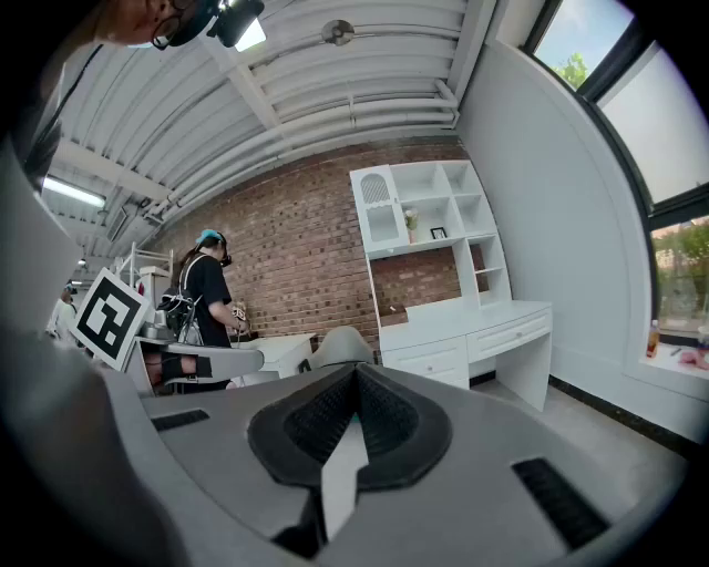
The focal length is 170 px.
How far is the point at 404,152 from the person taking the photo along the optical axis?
55.58 inches

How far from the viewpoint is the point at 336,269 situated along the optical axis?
1416mm

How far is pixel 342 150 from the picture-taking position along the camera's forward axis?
58.21 inches

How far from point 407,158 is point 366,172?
68.0 centimetres

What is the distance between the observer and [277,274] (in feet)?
4.83

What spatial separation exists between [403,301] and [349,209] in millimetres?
935

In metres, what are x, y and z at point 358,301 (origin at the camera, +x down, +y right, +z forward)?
(0.156, 0.016, 1.386)

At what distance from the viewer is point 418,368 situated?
680 millimetres

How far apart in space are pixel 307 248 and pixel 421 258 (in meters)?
1.00

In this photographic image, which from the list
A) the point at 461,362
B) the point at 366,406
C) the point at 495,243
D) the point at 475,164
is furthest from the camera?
the point at 475,164

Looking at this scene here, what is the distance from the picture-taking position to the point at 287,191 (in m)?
1.51

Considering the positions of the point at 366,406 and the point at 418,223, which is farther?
the point at 418,223

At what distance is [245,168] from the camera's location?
4.661 ft

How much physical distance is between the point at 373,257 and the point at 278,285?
2.965 feet

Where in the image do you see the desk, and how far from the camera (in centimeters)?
(476, 333), 65.6 centimeters

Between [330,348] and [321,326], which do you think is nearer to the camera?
[330,348]

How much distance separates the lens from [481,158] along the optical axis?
1162 millimetres

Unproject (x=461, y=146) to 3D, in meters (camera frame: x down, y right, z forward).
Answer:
(-1.519, 1.165, 1.364)
